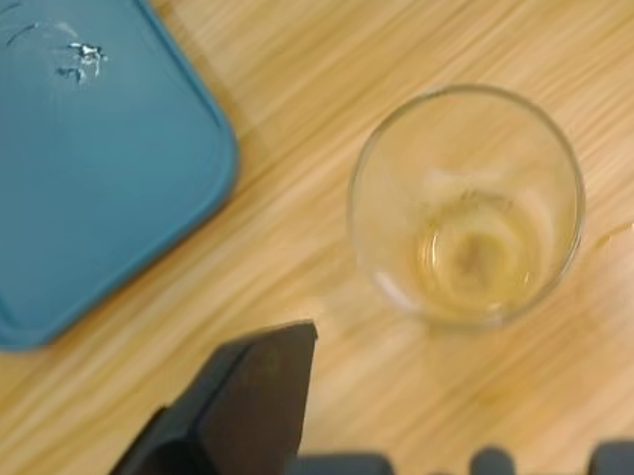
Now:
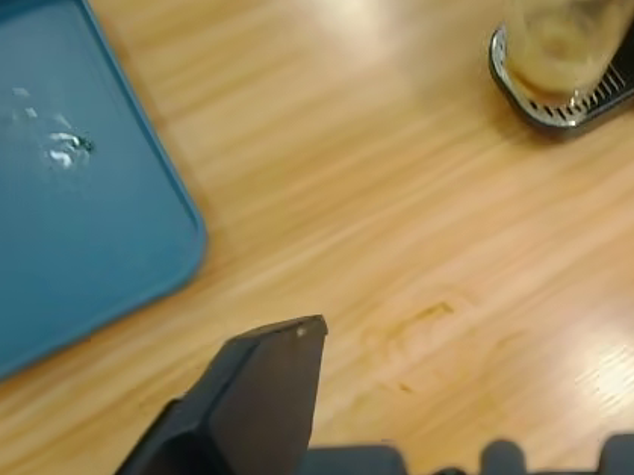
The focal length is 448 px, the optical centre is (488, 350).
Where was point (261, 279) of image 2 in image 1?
[303, 188]
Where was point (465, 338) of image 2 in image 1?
[554, 238]
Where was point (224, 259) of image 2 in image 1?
[260, 169]
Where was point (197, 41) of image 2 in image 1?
out of view
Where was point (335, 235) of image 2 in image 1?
[381, 120]
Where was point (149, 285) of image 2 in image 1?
[186, 210]
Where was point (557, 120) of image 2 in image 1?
out of view
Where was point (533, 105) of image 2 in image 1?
out of view
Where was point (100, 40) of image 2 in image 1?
out of view
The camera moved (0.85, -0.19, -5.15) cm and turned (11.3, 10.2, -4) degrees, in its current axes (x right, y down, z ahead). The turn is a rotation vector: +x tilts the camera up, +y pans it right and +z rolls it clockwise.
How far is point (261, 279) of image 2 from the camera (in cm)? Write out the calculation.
In image 1: (303, 188)
Lens distortion: small
Without the rotation = (303, 188) rotated by (-11.3, -10.2, 4) degrees = (224, 257)
Parallax in x = 224 - 261 = -37 px
Pixels from centre = 224 - 488 = -264 px
Depth = (focal length * move right - pixels from centre * move ahead) / parallax = (448 * 0.85 - (-264) * (-5.15)) / (-37) = (380.8 - 1359.6) / (-37) = -978.8 / (-37) = 26.5 cm
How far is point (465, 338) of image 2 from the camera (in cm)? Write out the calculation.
In image 1: (554, 238)
Lens distortion: small
Without the rotation = (554, 238) rotated by (-11.3, -10.2, 4) degrees = (477, 331)
Parallax in x = 477 - 465 = 12 px
Pixels from centre = 477 - 488 = -11 px
Depth = (focal length * move right - pixels from centre * move ahead) / parallax = (448 * 0.85 - (-11) * (-5.15)) / 12 = (380.8 - 56.65) / 12 = 324.15 / 12 = 27.0 cm
